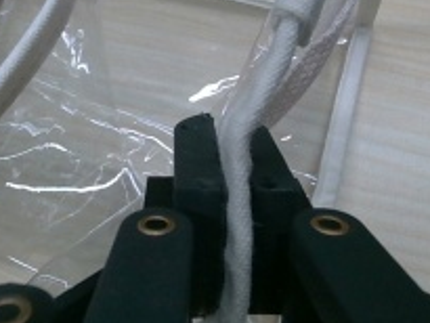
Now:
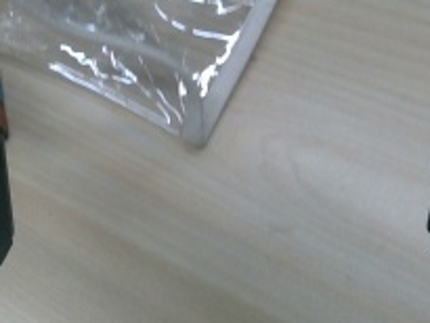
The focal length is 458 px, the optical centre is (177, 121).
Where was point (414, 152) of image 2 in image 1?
hidden
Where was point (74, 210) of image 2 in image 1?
out of view
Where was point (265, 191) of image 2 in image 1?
out of view
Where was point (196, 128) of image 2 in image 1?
hidden
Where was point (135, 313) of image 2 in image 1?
out of view
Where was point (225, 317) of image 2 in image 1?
out of view
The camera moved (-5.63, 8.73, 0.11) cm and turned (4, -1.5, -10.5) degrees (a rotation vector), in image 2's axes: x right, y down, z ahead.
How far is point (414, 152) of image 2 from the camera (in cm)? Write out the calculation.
Same point in image 1: hidden, so can't triangulate
Estimated depth ~ 20.4 cm
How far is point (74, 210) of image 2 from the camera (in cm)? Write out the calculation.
Same point in image 1: out of view, so can't triangulate
Estimated depth ~ 20.4 cm
